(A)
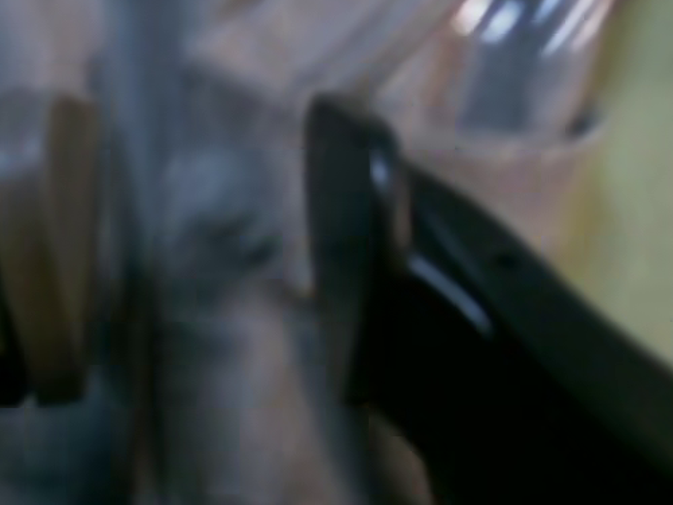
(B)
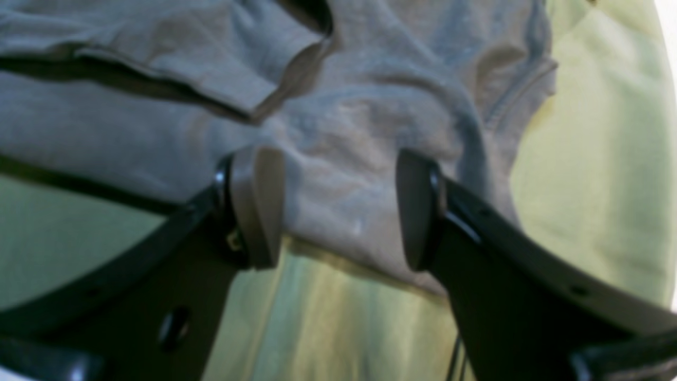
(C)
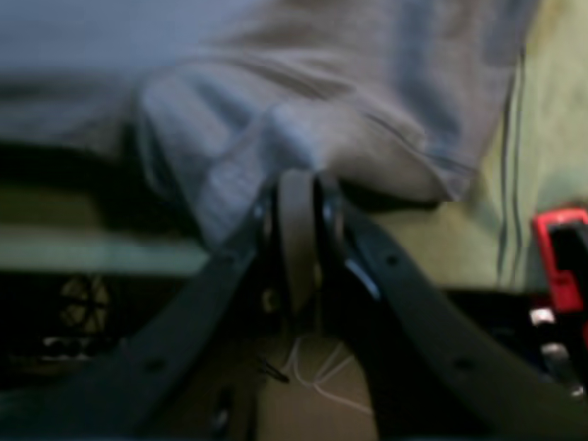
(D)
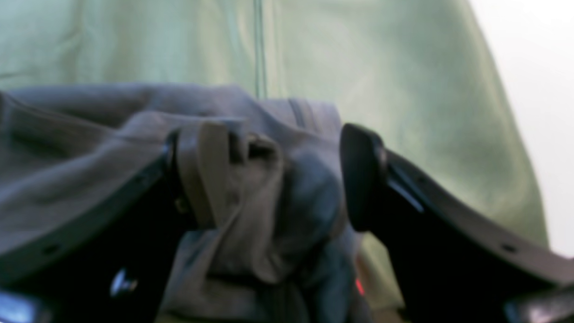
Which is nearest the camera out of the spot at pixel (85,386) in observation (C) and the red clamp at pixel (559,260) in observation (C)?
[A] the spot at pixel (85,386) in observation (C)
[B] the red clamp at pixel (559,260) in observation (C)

A

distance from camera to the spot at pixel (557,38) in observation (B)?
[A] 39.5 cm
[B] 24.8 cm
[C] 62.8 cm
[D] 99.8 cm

B

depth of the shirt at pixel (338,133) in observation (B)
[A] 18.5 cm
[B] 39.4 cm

A

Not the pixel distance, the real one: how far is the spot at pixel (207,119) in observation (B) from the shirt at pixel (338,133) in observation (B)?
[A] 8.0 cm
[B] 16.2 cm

A

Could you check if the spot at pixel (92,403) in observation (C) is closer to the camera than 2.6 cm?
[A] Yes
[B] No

B

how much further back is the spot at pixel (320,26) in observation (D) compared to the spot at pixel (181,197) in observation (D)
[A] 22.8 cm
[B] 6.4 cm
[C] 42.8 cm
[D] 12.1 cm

D

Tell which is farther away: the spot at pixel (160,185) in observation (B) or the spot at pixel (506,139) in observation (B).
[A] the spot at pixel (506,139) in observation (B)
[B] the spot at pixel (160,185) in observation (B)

A

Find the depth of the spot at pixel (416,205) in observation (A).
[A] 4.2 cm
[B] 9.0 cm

B

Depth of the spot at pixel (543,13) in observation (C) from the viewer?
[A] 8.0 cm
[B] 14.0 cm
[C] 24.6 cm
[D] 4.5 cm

C

